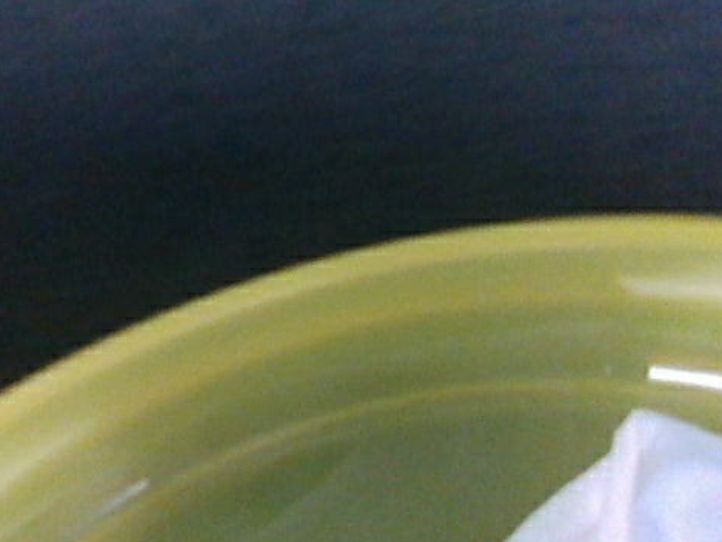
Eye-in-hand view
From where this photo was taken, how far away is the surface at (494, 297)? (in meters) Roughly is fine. Around 0.08 metres
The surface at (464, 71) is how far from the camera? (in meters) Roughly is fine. Around 0.10 metres
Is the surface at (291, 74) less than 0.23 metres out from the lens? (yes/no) Yes
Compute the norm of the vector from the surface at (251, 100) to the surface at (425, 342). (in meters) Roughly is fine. Around 0.03 metres
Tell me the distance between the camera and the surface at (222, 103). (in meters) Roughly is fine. Around 0.10 metres
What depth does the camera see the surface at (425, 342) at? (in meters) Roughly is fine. Around 0.09 metres
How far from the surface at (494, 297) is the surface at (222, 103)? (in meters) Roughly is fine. Around 0.04 metres
